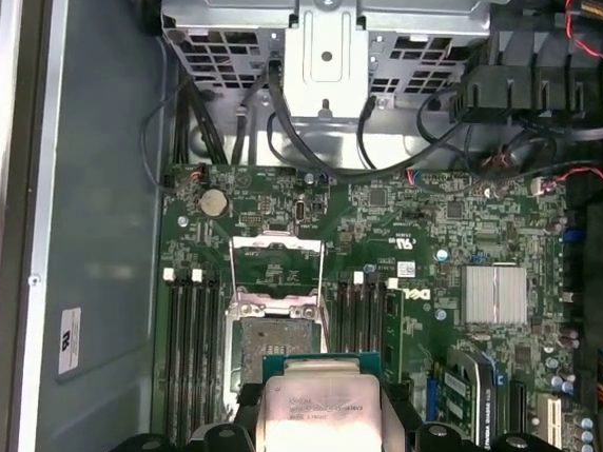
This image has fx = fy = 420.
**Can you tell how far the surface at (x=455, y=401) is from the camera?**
Approx. 25.4 centimetres.

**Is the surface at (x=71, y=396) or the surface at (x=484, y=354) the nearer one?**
The surface at (x=71, y=396).

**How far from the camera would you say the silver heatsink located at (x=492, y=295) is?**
Approx. 29.9 centimetres.

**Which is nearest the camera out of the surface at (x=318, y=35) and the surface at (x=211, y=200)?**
The surface at (x=318, y=35).

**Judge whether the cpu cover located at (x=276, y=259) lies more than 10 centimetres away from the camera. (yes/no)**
Yes.

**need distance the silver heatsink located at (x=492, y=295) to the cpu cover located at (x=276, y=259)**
Approx. 15.9 centimetres.

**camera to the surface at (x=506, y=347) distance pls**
Approx. 30.3 centimetres.

